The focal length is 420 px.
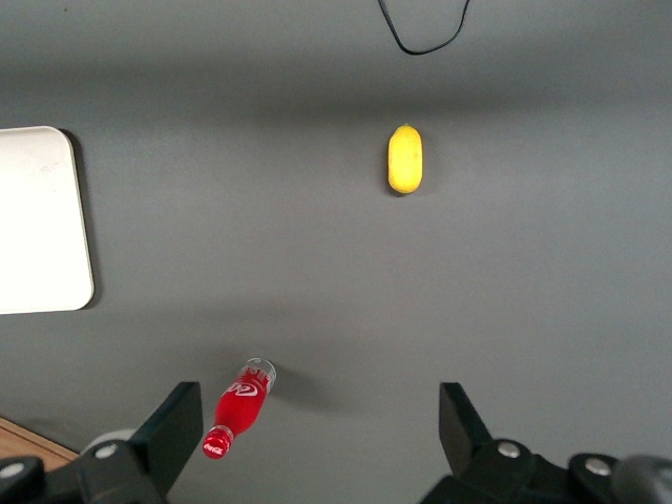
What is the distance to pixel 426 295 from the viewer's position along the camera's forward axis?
0.584 m

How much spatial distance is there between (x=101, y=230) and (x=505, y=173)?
1.844 feet

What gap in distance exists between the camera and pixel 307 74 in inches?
21.61

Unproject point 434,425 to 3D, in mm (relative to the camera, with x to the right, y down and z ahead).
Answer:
(139, 269, 635)

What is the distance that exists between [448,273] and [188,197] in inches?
14.77

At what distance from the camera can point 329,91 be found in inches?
21.70

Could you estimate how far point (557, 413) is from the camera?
0.607 m

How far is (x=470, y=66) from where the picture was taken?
541mm

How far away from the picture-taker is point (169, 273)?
59.2 centimetres

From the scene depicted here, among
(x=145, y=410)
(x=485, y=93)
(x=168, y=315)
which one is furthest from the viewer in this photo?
(x=145, y=410)

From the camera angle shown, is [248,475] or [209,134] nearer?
[209,134]

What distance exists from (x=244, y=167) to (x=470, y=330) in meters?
0.389

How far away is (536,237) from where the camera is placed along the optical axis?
56.7 cm

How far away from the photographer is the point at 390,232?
573mm

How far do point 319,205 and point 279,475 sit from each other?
1.340 ft

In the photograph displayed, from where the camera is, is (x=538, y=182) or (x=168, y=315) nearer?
(x=538, y=182)

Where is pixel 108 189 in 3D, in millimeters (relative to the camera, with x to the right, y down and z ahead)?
(-324, -82, 581)

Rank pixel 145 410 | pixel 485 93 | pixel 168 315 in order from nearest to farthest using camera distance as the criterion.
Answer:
pixel 485 93 → pixel 168 315 → pixel 145 410

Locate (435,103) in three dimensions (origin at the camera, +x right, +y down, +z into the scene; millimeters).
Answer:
(122, -192, 550)

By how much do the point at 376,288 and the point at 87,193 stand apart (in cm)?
42.2

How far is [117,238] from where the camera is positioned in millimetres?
589

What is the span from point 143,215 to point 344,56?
1.147ft

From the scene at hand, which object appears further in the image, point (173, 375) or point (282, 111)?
point (173, 375)
